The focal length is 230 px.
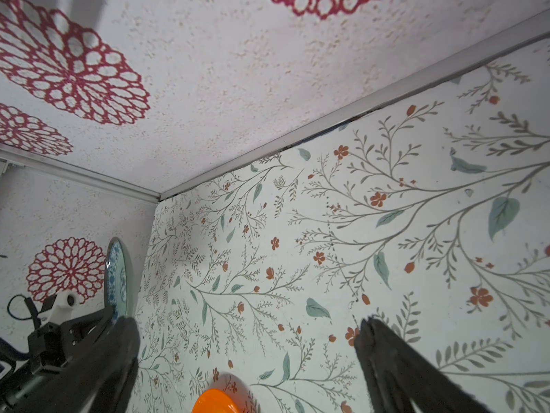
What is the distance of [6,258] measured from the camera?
18.85 inches

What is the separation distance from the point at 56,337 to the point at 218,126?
409 mm

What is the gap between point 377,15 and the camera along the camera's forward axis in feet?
0.772

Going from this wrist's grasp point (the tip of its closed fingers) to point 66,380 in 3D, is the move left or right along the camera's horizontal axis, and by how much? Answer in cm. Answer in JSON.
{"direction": "left", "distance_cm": 4.6}

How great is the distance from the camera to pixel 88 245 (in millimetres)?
603

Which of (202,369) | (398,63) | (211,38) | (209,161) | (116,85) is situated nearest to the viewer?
(211,38)

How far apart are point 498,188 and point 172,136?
461 mm

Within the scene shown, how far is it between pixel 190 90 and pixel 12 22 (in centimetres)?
20.4

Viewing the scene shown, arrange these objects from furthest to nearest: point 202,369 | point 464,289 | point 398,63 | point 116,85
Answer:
1. point 202,369
2. point 116,85
3. point 398,63
4. point 464,289

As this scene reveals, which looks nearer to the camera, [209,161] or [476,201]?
[476,201]

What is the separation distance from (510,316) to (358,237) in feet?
0.386

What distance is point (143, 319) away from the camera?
1.852ft

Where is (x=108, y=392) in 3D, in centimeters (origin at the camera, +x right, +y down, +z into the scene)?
(-5.6, 5.9, 7.4)

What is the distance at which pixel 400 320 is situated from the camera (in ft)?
0.723

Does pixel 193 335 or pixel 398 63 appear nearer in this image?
pixel 398 63

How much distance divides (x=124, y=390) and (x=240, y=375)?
0.944ft

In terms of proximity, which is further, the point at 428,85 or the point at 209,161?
the point at 209,161

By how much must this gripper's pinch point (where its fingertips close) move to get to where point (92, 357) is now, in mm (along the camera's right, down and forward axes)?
(-45, -5, -29)

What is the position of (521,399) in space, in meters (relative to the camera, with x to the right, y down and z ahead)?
(0.159, 0.117, 0.170)

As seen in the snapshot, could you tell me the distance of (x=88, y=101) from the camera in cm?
34.8

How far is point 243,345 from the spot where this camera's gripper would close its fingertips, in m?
0.276

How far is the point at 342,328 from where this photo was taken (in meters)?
0.251

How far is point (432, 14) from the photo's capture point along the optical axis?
0.233 m

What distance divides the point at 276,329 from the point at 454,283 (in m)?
0.196

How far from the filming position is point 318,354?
10.23 inches

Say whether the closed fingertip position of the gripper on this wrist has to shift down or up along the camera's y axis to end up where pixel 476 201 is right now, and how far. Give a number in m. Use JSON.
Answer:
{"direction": "up", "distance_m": 0.052}

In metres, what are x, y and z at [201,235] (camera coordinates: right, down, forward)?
(-0.155, 0.058, 0.473)
